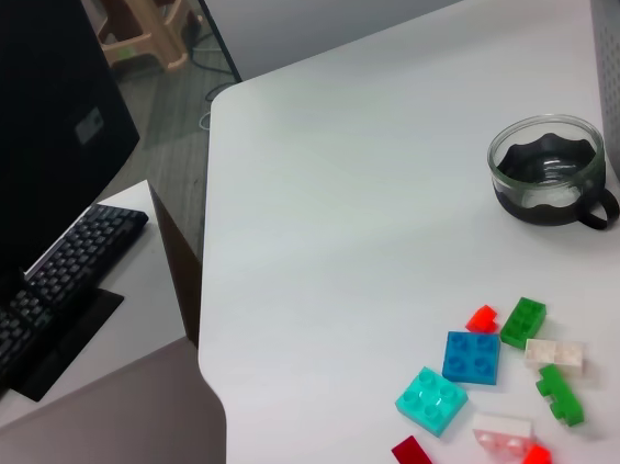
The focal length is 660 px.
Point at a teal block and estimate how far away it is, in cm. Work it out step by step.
Pixel: (430, 400)
Opposite edges: (410, 384), (453, 417)
Size in pixels = sqrt((453 - 410)**2 + (417 - 384)**2) = 54 px
Real size ~ 3.2 cm
Distance from the camera = focal length * real size / size in pixels = 660 * 3.2 / 54 = 39.1 cm
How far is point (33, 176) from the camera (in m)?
0.804
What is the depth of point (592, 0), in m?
0.378
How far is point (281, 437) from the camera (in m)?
0.428
